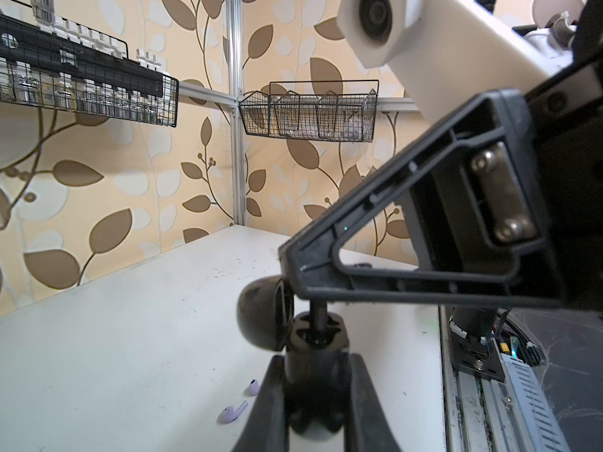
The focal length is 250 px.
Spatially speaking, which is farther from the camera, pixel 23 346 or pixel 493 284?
pixel 23 346

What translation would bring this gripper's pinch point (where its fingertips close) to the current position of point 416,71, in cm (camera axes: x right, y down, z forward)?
(4.8, -11.7, 1.8)

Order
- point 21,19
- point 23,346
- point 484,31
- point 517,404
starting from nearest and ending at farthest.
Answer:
1. point 484,31
2. point 517,404
3. point 21,19
4. point 23,346

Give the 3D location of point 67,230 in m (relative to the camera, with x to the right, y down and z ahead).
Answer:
(-0.485, 0.009, 0.558)

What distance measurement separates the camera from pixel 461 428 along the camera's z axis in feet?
0.975

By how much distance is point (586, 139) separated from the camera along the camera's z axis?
63 millimetres

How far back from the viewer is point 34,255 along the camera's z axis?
51.9 cm

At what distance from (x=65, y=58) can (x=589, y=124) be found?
56.4cm

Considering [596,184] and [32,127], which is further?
[32,127]

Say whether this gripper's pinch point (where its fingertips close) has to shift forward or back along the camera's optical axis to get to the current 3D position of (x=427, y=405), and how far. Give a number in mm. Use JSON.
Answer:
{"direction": "forward", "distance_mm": 226}

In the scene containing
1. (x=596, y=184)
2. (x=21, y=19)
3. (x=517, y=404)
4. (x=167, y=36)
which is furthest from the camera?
(x=167, y=36)

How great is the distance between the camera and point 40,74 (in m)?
0.370

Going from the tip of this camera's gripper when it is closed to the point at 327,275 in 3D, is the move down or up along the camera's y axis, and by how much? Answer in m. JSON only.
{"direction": "up", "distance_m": 0.038}

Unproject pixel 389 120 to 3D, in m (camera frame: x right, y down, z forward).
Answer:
(0.253, -0.283, 0.708)

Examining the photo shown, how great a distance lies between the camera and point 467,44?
0.304 ft

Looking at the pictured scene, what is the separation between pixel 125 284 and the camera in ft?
1.873

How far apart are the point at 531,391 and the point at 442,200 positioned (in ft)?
1.426

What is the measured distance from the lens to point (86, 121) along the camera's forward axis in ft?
1.826

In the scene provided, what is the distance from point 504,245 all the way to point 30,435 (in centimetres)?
46.1

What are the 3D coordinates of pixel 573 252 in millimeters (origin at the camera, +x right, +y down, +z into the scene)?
(77, 7, 66)

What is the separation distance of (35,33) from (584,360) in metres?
0.937

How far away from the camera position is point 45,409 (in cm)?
31.7

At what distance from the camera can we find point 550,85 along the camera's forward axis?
0.244 feet

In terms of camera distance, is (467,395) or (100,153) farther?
(100,153)

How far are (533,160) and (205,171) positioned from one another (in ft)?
2.895

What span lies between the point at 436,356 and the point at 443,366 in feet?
0.058

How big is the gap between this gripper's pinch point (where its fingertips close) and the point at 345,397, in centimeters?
2.5
